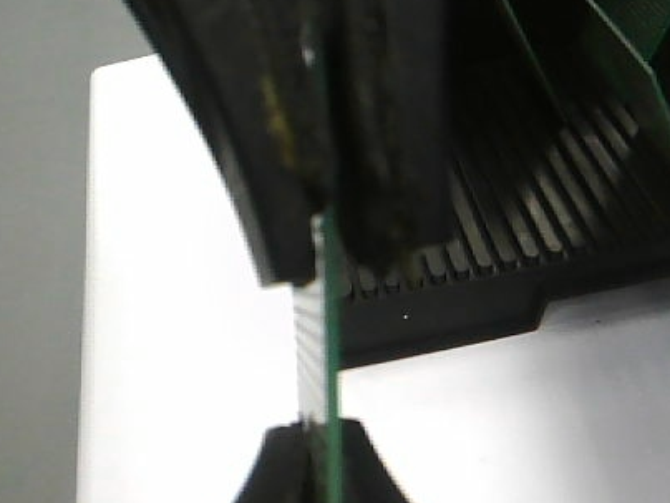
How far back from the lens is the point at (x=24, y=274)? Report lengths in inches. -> 47.8 in
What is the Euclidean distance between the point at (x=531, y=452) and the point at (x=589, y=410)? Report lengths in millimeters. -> 29 mm
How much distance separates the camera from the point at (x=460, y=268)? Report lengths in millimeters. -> 326 mm
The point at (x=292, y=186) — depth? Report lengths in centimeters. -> 8.3 cm
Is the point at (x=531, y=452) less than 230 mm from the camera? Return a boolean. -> false
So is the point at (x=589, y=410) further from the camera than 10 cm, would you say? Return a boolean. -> true
